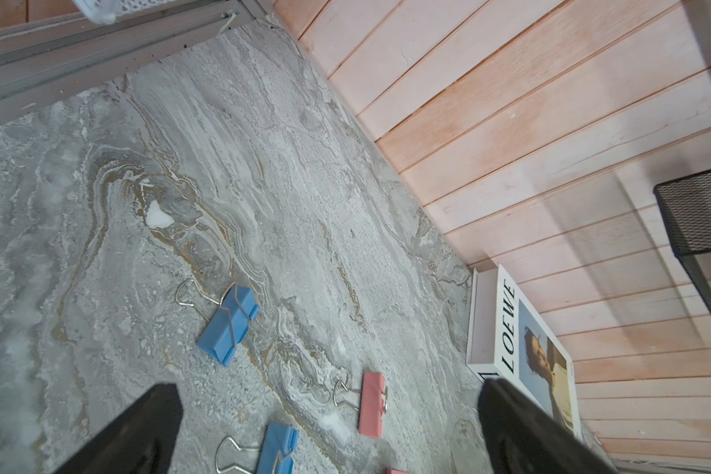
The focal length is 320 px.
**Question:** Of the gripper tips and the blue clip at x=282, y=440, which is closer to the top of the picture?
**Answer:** the gripper tips

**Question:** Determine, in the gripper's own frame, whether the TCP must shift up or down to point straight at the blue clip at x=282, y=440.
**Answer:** down

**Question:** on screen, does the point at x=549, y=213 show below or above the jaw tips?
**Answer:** above

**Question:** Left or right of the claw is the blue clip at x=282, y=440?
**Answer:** left

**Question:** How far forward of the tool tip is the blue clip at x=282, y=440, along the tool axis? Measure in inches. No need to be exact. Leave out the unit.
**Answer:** 3

